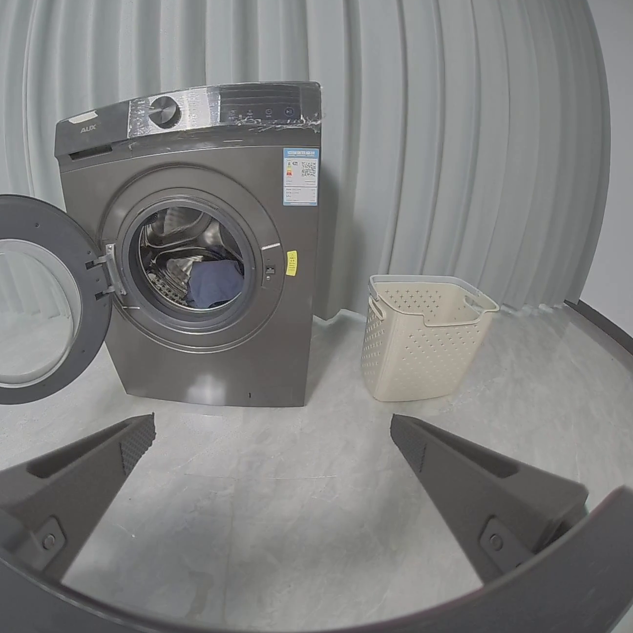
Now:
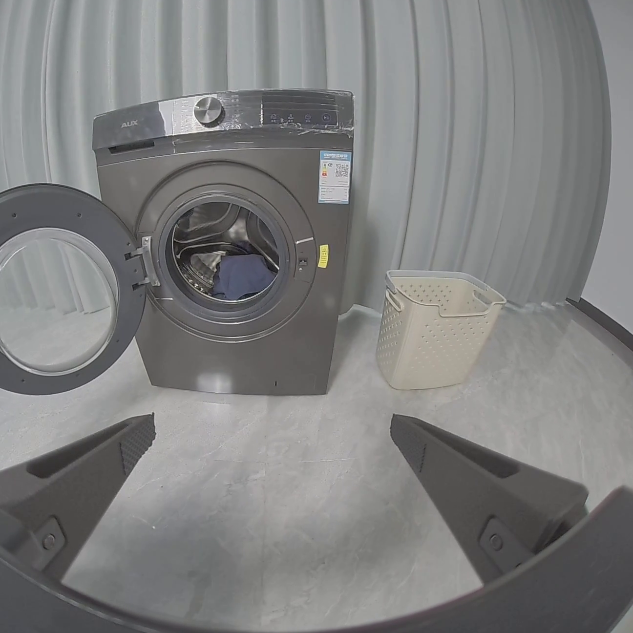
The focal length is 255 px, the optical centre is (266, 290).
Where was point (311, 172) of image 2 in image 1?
[274, 172]
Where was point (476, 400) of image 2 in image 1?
[466, 412]
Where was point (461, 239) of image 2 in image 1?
[453, 241]
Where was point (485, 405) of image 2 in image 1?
[475, 418]
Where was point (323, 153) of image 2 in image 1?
[287, 151]
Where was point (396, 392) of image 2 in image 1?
[380, 404]
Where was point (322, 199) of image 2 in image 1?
[287, 201]
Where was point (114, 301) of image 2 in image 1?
[73, 312]
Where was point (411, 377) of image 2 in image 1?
[396, 389]
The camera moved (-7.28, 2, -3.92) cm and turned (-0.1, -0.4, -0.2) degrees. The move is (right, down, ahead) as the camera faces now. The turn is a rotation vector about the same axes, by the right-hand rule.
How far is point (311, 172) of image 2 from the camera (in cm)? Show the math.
Same point in image 1: (274, 172)
Lens distortion: too large to triangulate
Estimated depth ≈ 49.8 cm
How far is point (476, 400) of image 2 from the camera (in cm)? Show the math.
Same point in image 1: (466, 412)
Lens distortion: too large to triangulate
Estimated depth ≈ 69.6 cm
